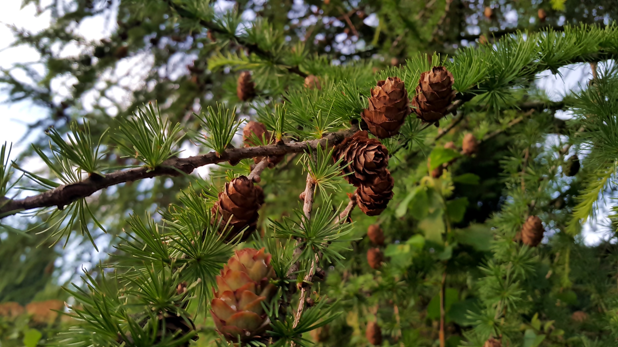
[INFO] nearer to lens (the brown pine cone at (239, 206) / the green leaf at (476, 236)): The brown pine cone
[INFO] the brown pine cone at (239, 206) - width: 27 mm
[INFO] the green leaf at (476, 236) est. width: 27 mm
